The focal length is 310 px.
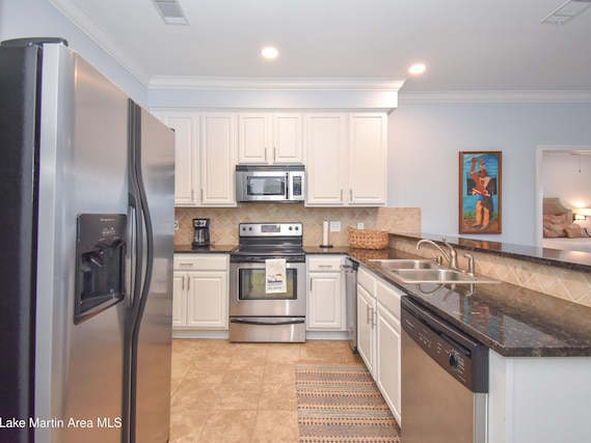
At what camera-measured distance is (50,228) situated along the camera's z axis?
2.58 feet

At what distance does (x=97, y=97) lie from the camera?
3.03ft

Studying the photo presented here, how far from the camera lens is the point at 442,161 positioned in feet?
12.1

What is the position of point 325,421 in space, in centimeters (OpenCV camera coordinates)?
(18, 121, 189)

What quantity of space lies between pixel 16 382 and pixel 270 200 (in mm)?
2573

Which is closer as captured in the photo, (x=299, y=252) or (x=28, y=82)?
(x=28, y=82)

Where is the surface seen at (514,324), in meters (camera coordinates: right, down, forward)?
(0.74, 0.35, 1.08)

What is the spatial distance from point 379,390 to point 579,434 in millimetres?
1389

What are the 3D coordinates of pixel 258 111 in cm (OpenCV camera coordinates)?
(-39, -115, 329)

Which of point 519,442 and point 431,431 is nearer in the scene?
point 519,442

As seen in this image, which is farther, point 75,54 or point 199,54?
point 199,54

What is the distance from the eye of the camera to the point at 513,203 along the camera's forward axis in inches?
145

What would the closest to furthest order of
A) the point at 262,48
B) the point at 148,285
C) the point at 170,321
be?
the point at 148,285 < the point at 170,321 < the point at 262,48

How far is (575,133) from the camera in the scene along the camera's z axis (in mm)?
3728

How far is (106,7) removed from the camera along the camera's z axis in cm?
209

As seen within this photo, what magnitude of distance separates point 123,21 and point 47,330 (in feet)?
7.67

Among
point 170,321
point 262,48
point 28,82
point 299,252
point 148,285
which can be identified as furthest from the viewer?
point 299,252

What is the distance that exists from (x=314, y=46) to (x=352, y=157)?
116cm

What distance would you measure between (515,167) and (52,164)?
433 centimetres

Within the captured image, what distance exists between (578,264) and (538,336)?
0.52 metres

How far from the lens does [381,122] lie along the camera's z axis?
3.33 meters

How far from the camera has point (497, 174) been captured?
365 cm

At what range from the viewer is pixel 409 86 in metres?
3.44
